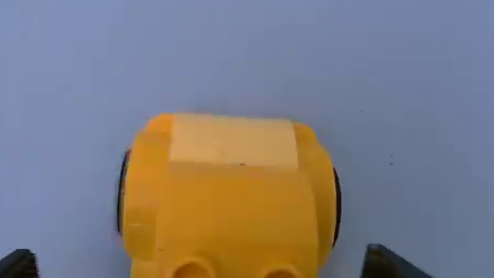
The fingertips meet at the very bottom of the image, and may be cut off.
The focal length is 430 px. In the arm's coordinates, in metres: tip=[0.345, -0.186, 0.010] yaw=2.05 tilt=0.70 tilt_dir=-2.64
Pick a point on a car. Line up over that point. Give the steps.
Car: pixel (227, 209)
Going straight down, the gripper lands at: (198, 270)
Error right in the picture: about 0.006 m
Error up in the picture: about 0.012 m
Picture right, in the arm's axes = (cos(yaw), sin(yaw)) = (cos(2.05), sin(2.05)) = (-0.461, 0.887)
Picture up, in the arm's axes = (-sin(yaw), cos(yaw)) = (-0.887, -0.461)
Move = error right * picture right + error up * picture up = 0.006 * (-0.461, 0.887) + 0.012 * (-0.887, -0.461) = (-0.013, 0.000) m
Goal = tip + move = (0.345, -0.186) + (-0.013, 0.000) = (0.332, -0.186) m
Distance to move = sqrt((-0.013)^2 + 0.000^2) = 0.013 m
Lined up already (within 0.02 m)? 0.013 < 0.02, so yes
